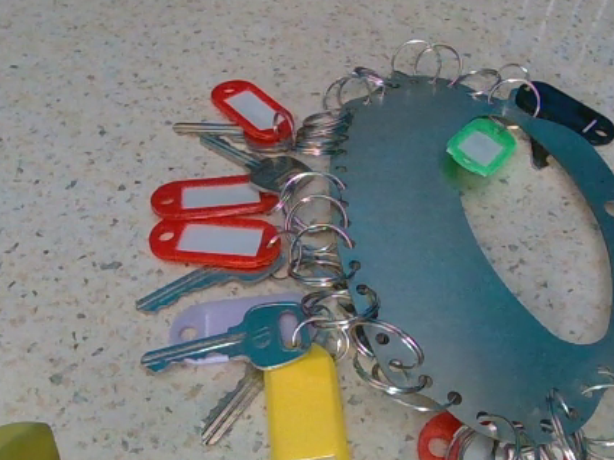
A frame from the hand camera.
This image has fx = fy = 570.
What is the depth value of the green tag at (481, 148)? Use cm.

Roughly 23.1 cm.

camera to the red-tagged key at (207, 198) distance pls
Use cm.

Depth: 22.2 cm.

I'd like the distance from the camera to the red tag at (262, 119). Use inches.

It's about 9.9 in away.

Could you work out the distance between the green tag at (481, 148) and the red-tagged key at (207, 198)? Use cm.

11.2 cm or so.

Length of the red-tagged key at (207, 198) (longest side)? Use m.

Somewhere around 0.044 m.

